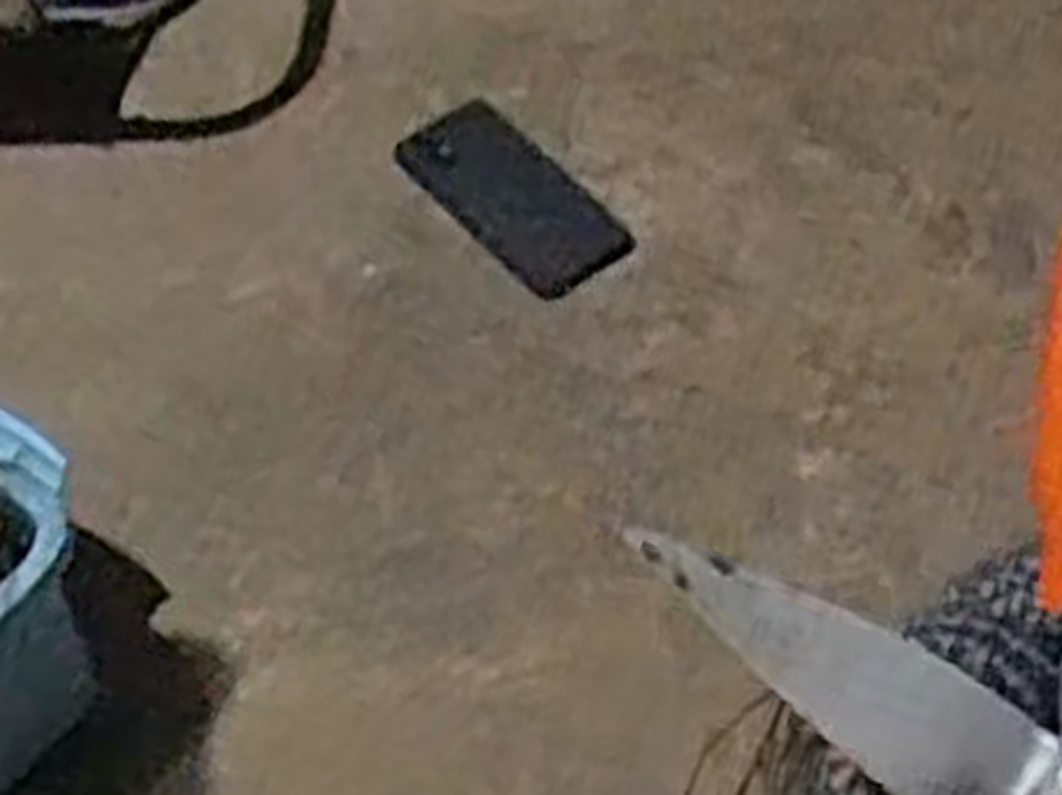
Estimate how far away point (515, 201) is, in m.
1.058
